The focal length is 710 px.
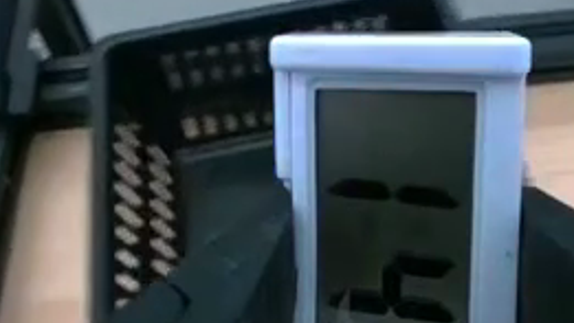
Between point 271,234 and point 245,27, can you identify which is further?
point 245,27

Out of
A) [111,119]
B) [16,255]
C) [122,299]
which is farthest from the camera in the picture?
[16,255]

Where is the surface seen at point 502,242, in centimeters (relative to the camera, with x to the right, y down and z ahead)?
(3.0, 1.1, 9.9)

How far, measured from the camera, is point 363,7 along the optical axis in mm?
228

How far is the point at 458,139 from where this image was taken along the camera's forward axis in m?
0.099

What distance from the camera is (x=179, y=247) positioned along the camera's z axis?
23.6 centimetres

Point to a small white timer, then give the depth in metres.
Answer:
(396,244), 0.103 metres

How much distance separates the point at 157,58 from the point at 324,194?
14.1cm

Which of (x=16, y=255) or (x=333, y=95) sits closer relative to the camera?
(x=333, y=95)

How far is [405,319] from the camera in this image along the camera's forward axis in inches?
4.11

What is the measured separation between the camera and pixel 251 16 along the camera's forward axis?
0.229m

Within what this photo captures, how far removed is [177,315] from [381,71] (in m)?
0.046

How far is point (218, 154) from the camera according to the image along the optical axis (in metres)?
0.259

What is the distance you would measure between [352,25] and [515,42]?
138 mm

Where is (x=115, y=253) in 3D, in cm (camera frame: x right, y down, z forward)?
(-4.5, 2.4, 19.5)

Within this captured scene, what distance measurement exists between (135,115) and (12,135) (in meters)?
0.053

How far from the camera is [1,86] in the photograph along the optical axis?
0.812 ft

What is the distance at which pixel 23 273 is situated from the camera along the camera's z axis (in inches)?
9.69
